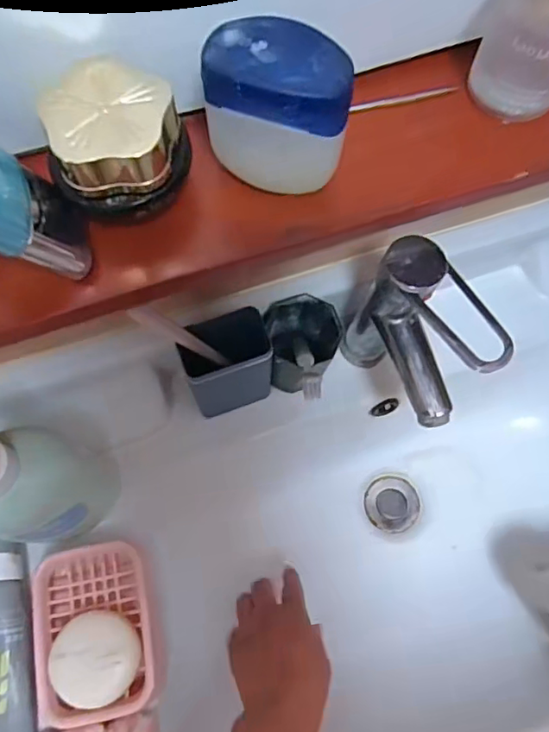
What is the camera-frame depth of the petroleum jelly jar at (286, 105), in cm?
22.0
